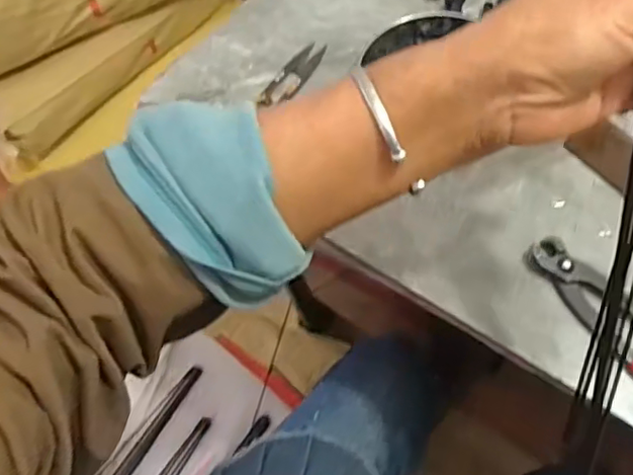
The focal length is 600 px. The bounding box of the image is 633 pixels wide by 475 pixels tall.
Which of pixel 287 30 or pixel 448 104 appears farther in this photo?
pixel 287 30

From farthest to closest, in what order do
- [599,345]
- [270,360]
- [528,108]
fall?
[270,360]
[599,345]
[528,108]

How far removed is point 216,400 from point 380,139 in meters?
1.075

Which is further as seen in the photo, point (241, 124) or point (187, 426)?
point (187, 426)

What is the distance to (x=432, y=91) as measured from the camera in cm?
22.4

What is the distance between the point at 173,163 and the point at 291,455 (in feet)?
1.354

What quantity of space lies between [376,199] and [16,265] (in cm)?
13.7

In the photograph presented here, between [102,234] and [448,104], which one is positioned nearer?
[448,104]

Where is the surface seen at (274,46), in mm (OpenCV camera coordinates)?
(-36, -175, 550)

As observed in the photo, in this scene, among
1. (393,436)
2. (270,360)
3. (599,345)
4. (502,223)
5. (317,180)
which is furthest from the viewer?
(270,360)

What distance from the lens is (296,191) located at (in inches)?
9.84

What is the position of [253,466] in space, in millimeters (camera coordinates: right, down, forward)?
(-52, 206, 600)

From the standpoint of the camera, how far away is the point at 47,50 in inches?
46.16

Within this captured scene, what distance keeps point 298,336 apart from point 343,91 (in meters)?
1.010

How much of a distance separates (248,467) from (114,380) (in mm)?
369

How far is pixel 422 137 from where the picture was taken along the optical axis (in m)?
0.235

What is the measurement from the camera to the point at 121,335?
0.268m

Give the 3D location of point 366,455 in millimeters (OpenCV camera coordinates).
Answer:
(52, 204, 599)

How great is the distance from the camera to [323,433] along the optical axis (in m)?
0.601

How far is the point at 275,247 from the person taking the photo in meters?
0.259

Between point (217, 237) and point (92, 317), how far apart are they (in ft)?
0.177

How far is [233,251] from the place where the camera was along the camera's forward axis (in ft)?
0.838

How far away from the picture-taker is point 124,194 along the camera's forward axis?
0.253m
